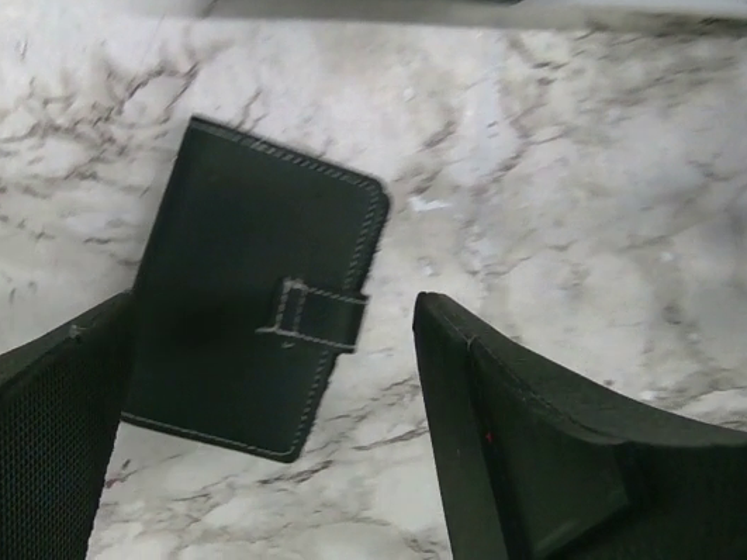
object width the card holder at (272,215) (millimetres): 78
